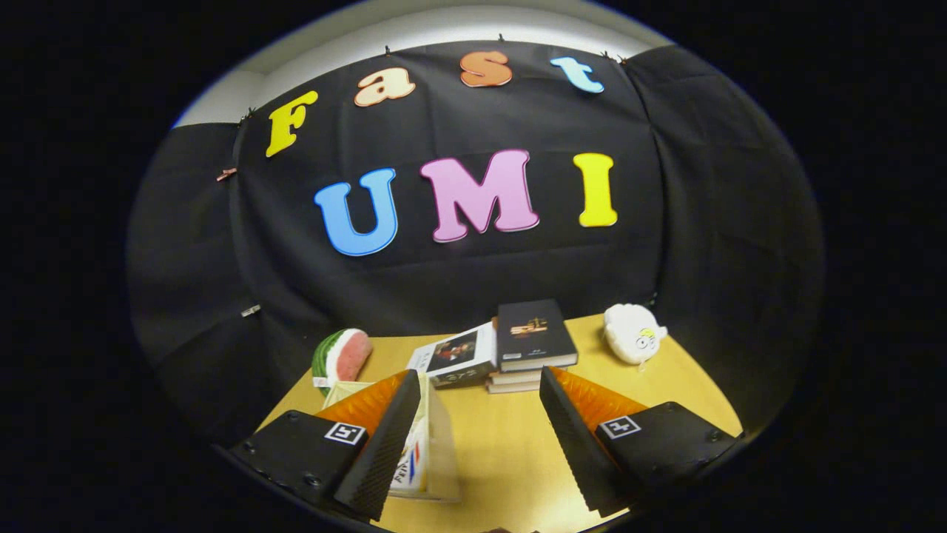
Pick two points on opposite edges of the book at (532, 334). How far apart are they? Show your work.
True span: about 16.7 cm
Opposite edges: (496, 338), (567, 331)
Span in pixels = sqrt((567 - 496)^2 + (338 - 331)^2) = 71 px
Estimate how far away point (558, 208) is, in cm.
77.2
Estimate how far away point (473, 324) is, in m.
0.91
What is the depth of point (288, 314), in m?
0.82
